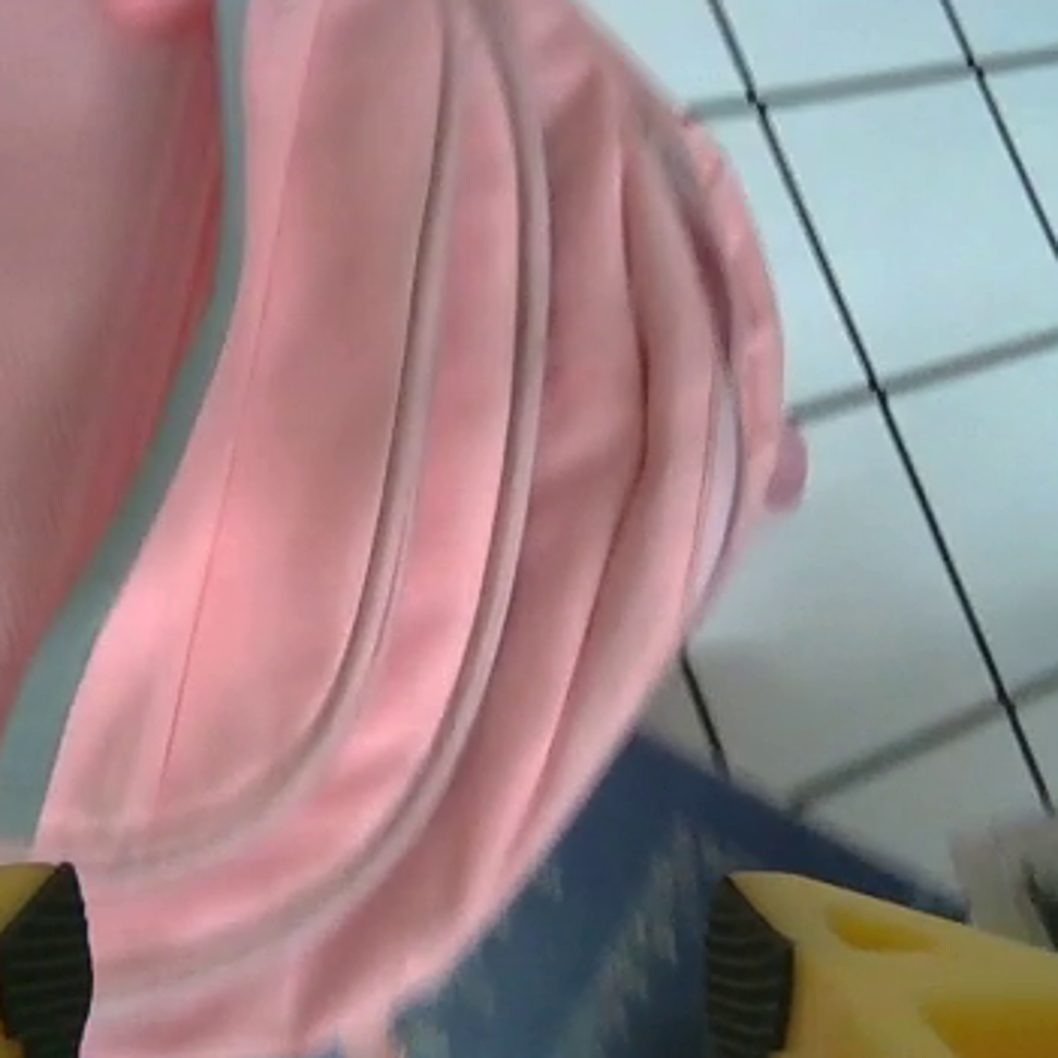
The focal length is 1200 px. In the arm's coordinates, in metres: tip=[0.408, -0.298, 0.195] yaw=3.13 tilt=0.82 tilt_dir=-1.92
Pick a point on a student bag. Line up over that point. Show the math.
Student bag: at (25, 369)
Where the gripper would land: (147, 895)
Gap right in the picture: about -0.028 m
Gap up in the picture: about 0.088 m
Picture right, in the arm's axes = (cos(yaw), sin(yaw)) = (cos(3.13), sin(3.13)) = (-1.000, 0.012)
Picture up, in the arm's axes = (-sin(yaw), cos(yaw)) = (-0.012, -1.000)
Move = gap right * picture right + gap up * picture up = -0.028 * (-1.000, 0.012) + 0.088 * (-0.012, -1.000) = (0.027, -0.088) m
Goal = tip + move = (0.408, -0.298) + (0.027, -0.088) = (0.435, -0.386) m
Length of the move = sqrt(0.027^2 + (-0.088)^2) = 0.092 m
Lined up before moving (within 0.02 m)? 0.092 >= 0.02, so no
